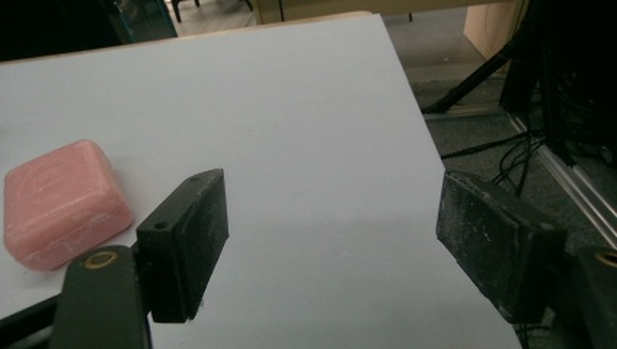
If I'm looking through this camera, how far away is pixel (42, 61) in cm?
48.0 centimeters.
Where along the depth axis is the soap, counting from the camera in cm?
15.5 centimeters.
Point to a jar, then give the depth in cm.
I don't see a jar.
